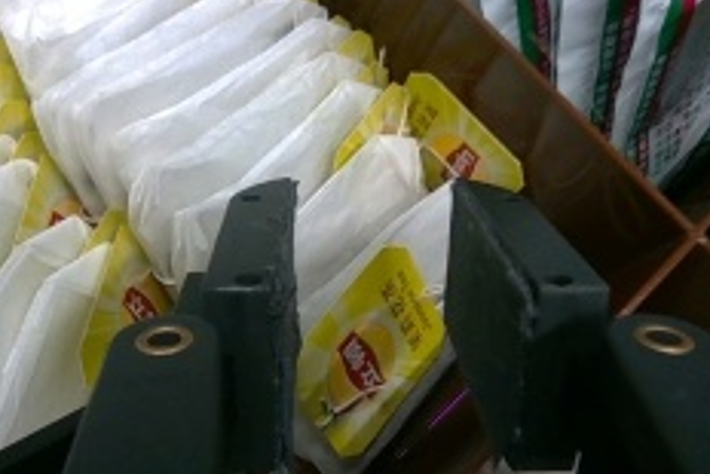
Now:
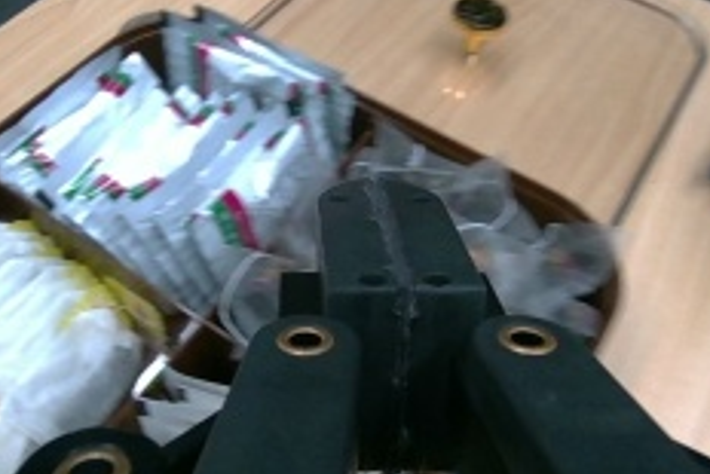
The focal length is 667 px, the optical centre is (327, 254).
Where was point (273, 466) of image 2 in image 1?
on the gripper
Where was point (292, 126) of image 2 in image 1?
out of view
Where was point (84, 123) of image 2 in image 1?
out of view
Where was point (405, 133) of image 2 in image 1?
out of view
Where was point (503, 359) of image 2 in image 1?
on the gripper
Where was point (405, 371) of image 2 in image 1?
moved
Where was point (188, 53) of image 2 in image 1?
out of view
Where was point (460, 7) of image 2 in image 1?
out of view
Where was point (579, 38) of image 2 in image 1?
out of view
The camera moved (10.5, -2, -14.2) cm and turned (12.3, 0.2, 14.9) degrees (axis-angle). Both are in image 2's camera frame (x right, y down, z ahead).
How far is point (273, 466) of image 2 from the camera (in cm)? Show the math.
Match in image 1: it moves with the camera, so can't triangulate
Depth: about 5.9 cm
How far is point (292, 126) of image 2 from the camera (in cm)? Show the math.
Match in image 1: out of view, so can't triangulate
Depth: about 27.8 cm
